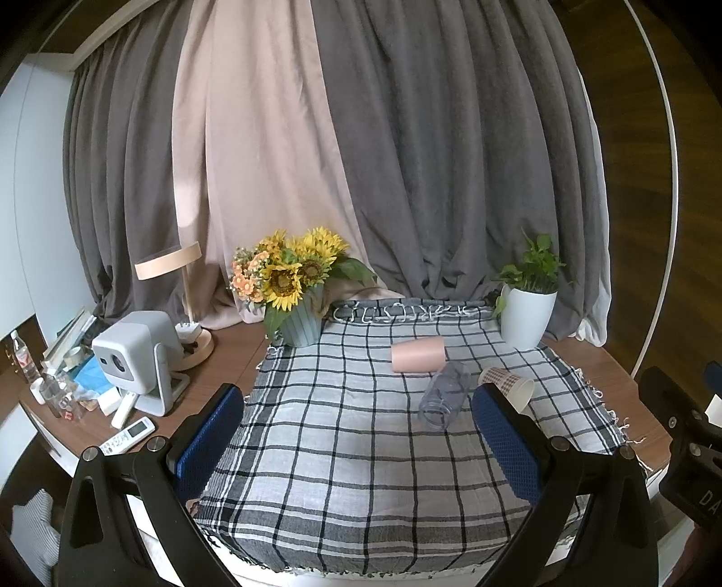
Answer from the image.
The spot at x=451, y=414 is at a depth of 0.44 m.
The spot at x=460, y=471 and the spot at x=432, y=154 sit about 0.65 m from each other.
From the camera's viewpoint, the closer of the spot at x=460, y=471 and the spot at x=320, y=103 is the spot at x=460, y=471.
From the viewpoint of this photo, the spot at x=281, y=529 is 0.26 m away.
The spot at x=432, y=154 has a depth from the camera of 0.58 m.
